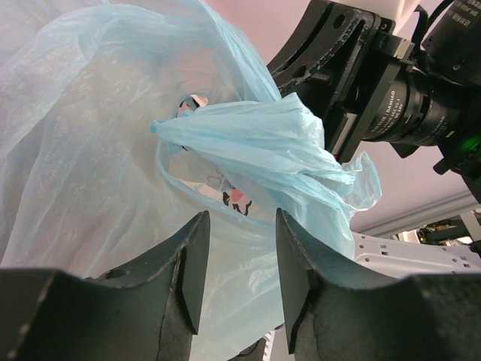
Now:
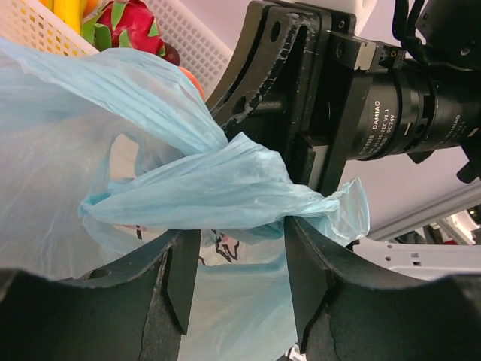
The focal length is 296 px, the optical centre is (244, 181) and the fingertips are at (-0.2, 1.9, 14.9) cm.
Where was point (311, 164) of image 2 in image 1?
[342, 127]
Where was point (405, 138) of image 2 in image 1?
[405, 126]
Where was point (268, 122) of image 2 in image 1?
[312, 91]
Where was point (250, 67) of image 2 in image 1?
[310, 45]
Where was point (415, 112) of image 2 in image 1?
[416, 107]
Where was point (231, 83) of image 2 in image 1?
[290, 56]
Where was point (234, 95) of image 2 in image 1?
[293, 64]
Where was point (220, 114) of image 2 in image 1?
[280, 77]
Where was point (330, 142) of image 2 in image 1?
[358, 113]
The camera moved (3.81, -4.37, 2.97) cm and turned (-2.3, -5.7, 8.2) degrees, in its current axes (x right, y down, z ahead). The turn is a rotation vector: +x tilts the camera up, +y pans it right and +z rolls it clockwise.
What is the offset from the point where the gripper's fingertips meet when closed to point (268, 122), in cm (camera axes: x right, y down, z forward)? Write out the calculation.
In image 1: (312, 91)
Lens distortion: small
Corrected for the turn = (312, 91) rotated by (2.3, 5.7, -8.2) degrees = (330, 64)
Shift in x = 330 - 268 = 62 px
Pixels from centre = 330 - 244 = 86 px
Depth = (focal length * move right - pixels from centre * move ahead) / shift = (296 * 3.81 - 86 * 2.97) / 62 = (1127.76 - 255.42) / 62 = 872.34 / 62 = 14.1 cm
Right of the camera = (x - centre x) * depth / focal length = (268 - 244) * 14.1 / 296 = 1.1 cm
Down from the camera = (y - centre y) * depth / focal length = (122 - 181) * 14.1 / 296 = -2.8 cm
From the fingertips = (right, down, depth) - fingertips = (1.1, -2.8, 14.1) - (-0.2, 1.9, 14.9) = (1.3, -4.7, -0.8) cm
Between the fingers? no
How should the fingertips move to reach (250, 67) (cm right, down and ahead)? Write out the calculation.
In image 1: (310, 45)
Lens distortion: small
Corrected for the turn = (310, 45) rotated by (2.3, 5.7, -8.2) degrees = (321, 16)
Shift in x = 321 - 250 = 71 px
Pixels from centre = 321 - 244 = 77 px
Depth = (focal length * move right - pixels from centre * move ahead) / shift = (296 * 3.81 - 77 * 2.97) / 71 = (1127.76 - 228.69) / 71 = 899.07 / 71 = 12.7 cm
Right of the camera = (x - centre x) * depth / focal length = (250 - 244) * 12.7 / 296 = 0.3 cm
Down from the camera = (y - centre y) * depth / focal length = (67 - 181) * 12.7 / 296 = -4.9 cm
From the fingertips = (right, down, depth) - fingertips = (0.3, -4.9, 12.7) - (-0.2, 1.9, 14.9) = (0.5, -6.8, -2.2) cm
Between the fingers? no
